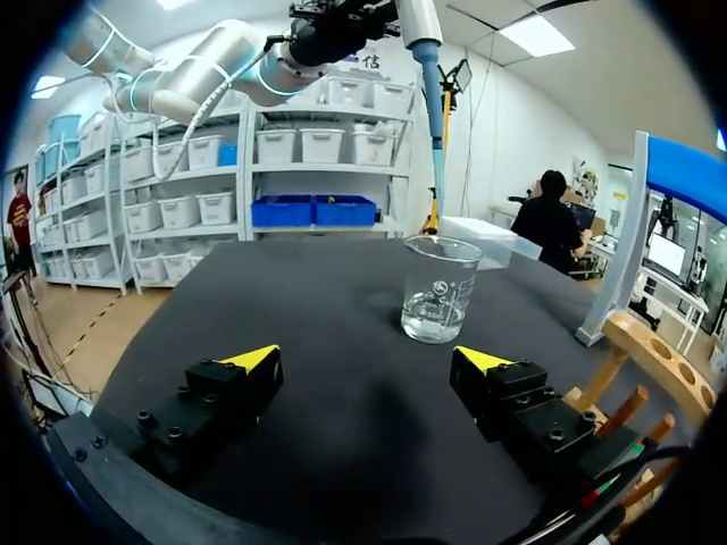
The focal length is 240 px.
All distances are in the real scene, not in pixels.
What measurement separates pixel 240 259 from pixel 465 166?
238.9 centimetres

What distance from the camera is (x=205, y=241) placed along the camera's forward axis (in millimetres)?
1664

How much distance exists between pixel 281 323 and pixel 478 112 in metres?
2.802

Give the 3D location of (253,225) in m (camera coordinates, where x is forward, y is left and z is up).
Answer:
(1.460, 0.764, 0.267)

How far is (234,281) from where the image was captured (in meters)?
0.276

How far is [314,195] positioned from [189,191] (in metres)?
1.190

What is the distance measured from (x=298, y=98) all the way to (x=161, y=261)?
1591mm

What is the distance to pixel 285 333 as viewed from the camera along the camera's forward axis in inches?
7.71

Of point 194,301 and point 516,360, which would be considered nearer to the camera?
point 516,360

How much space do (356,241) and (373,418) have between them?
38.0 cm

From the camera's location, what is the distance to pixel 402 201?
6.883 feet

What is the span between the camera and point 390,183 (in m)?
2.069

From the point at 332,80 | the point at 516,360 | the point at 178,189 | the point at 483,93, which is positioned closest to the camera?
the point at 516,360

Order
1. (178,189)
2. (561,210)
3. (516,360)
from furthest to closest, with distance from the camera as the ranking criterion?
(178,189), (561,210), (516,360)

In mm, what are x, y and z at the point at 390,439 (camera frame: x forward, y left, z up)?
(110, -12, -100)

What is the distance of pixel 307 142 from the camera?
4.559ft

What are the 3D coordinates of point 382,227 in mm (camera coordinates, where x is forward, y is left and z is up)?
(1736, -101, 275)

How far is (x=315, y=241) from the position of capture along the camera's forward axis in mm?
462

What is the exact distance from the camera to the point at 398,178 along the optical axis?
80.12 inches

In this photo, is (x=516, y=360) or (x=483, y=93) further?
(x=483, y=93)

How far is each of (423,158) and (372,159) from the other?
80.6 centimetres

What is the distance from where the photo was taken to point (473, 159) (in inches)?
85.99
